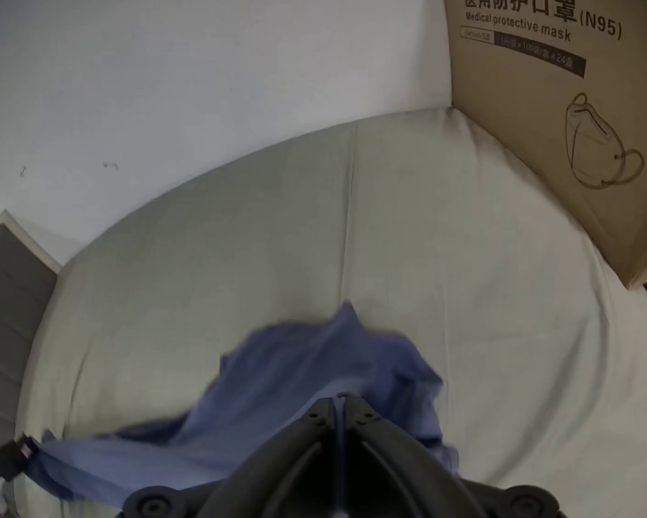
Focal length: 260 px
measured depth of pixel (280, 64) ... 48 centimeters.
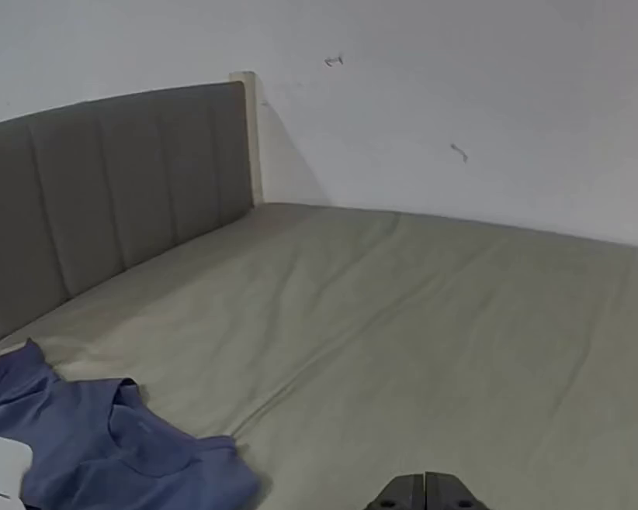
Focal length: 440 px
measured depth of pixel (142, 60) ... 140 centimeters.
